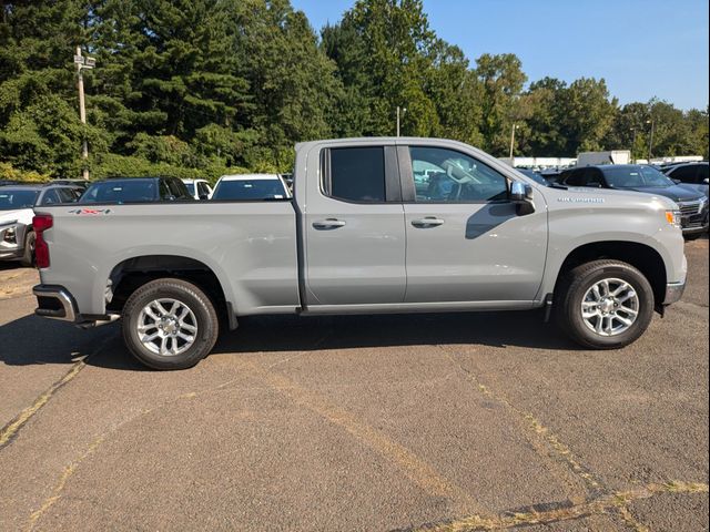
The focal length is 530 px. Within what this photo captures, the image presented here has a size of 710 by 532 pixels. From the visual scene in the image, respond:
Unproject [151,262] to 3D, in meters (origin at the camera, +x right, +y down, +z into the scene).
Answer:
(-1.81, -0.03, 4.74)

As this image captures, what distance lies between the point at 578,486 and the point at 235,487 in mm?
1898

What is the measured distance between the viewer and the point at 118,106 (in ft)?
117

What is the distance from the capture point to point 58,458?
3.32 meters

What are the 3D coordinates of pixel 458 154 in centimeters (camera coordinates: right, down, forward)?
(95, -102, 488)

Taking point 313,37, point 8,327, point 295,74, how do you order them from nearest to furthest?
point 8,327 → point 295,74 → point 313,37

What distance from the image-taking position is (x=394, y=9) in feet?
239

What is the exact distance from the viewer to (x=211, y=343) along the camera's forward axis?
4750 millimetres

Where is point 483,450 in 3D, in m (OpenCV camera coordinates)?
(0.79, 1.15, 3.31)

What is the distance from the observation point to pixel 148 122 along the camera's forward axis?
128 feet

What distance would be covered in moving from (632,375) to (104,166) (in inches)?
1247

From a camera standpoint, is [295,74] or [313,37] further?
[313,37]

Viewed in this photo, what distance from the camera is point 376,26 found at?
232 feet

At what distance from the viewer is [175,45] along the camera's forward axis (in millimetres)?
39125

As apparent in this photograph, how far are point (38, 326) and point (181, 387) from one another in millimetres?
3044

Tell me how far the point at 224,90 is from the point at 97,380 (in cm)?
4242

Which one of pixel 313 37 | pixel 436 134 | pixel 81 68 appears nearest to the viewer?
pixel 81 68

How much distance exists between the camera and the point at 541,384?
4277 mm

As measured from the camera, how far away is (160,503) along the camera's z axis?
2.86 metres

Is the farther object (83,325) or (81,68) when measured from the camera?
(81,68)

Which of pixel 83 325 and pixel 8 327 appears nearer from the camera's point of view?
pixel 83 325

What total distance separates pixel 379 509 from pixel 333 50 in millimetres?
70943

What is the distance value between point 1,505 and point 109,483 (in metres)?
0.53
